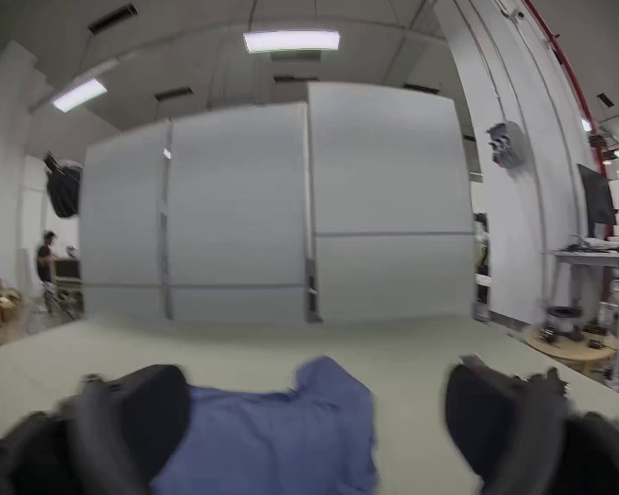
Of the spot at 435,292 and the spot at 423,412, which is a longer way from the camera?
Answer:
the spot at 435,292
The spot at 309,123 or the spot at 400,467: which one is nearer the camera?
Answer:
the spot at 400,467
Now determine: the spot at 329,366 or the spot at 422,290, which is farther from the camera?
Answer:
the spot at 422,290
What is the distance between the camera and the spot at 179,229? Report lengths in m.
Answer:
1.55 meters
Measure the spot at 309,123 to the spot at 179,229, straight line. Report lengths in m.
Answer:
1.14 meters
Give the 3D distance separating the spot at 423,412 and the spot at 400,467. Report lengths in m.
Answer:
0.17 meters
